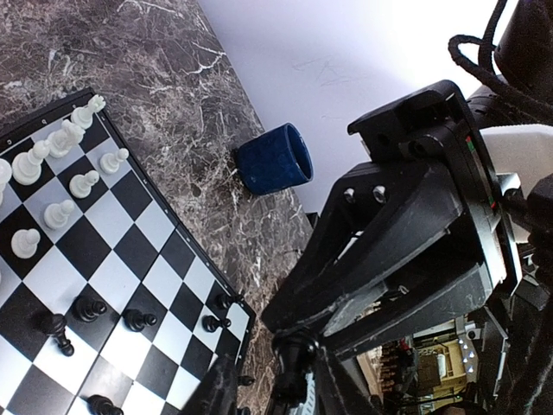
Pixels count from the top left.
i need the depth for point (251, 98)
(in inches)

It's about 23.8in away.

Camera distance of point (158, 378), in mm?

About 178mm.

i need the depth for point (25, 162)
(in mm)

It's about 129mm away.

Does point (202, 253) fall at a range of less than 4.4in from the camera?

No

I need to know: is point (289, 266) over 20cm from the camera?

Yes

